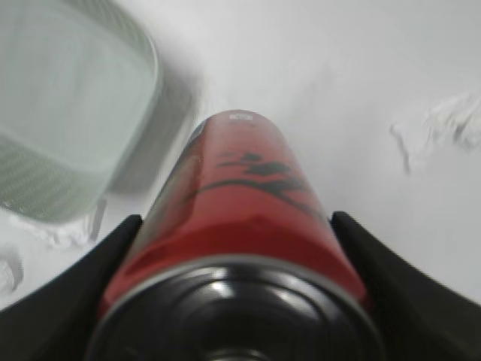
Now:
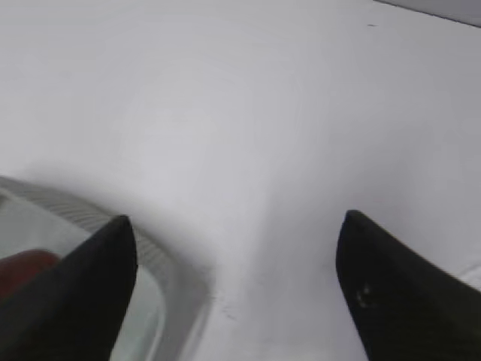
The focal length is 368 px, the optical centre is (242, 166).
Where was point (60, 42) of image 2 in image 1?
out of view
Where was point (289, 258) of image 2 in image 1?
[284, 58]
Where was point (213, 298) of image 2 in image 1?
[202, 91]
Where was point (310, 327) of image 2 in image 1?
[294, 129]
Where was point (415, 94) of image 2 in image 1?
out of view
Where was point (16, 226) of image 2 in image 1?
out of view
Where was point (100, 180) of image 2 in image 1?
out of view
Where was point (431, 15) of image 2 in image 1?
out of view
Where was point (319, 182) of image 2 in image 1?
out of view
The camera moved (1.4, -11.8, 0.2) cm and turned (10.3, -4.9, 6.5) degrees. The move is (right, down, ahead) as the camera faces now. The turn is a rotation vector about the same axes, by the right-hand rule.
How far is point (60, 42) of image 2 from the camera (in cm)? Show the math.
In image 1: out of view, so can't triangulate
Depth by eye ~ 32.9 cm
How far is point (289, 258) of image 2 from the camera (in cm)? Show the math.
In image 1: (284, 58)
Lens distortion: small
With the camera's turn undone = (284, 58) rotated by (-10.3, 4.9, -6.5) degrees = (306, 120)
Parallax in y = 120 - 258 = -138 px
Pixels from centre = 120 - 166 = -46 px
Depth = (focal length * move down - pixels from centre * move ahead) / parallax = (368 * (-11.8) - (-46) * 0.2) / (-138) = (-4342.4 - (-9.2)) / (-138) = -4333.2 / (-138) = 31.4 cm
